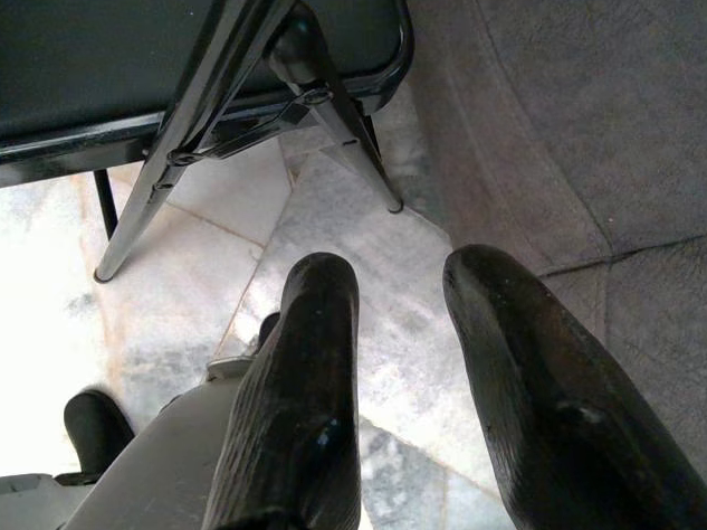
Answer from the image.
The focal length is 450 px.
Looking from the camera, how much further away is the surface at (92,129) than the surface at (236,18)? Reply in plain English. Answer: The surface at (92,129) is 4.0 inches farther back.
Looking from the camera, how much further away is the surface at (546,113) than the surface at (311,339)? Reply in plain English. Answer: The surface at (546,113) is 7.8 inches farther back.
Depth estimate for the surface at (552,55), please. Reply in plain English. Answer: Roughly 10.1 inches.
